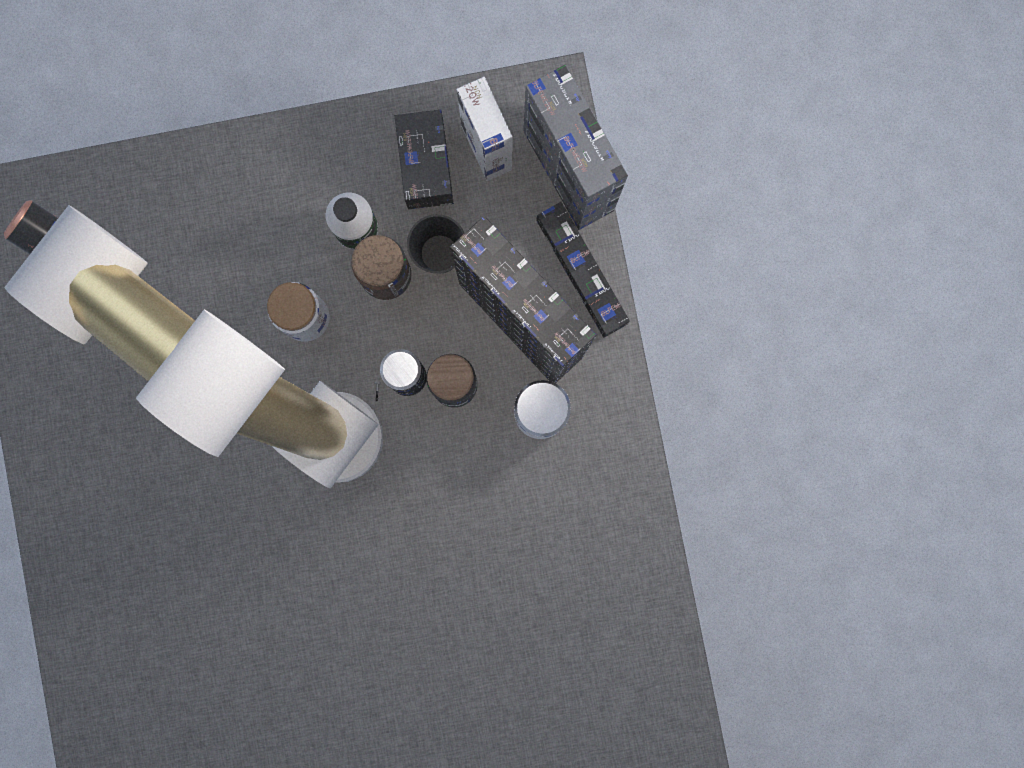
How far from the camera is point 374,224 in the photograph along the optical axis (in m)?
1.83

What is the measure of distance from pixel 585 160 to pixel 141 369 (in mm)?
651

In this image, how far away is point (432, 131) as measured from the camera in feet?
6.01

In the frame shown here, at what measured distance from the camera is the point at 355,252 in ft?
5.78

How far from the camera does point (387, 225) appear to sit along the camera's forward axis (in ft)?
6.20

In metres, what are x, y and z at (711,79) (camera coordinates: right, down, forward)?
(0.394, -0.601, 2.671)

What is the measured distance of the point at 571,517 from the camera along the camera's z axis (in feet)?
6.11

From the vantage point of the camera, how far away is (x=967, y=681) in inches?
101.96

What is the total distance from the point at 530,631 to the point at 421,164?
2.140 ft

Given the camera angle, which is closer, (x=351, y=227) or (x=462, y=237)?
(x=462, y=237)

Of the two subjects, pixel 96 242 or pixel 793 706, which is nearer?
pixel 96 242

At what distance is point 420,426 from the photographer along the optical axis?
73.67 inches

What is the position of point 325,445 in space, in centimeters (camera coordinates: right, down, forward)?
(-22.3, 7.3, 161.8)

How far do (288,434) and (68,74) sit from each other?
4.985 feet

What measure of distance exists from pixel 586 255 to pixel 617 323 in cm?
10.2

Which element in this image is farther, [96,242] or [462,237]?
[462,237]

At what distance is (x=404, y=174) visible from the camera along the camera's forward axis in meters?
1.83
